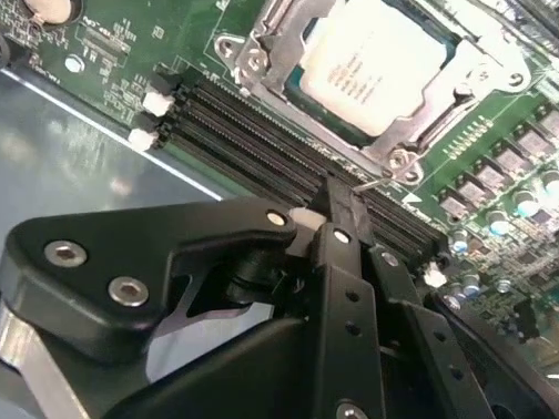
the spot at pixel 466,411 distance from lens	7.1 cm
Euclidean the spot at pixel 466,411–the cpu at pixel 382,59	12.4 cm
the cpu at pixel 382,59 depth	15.8 cm
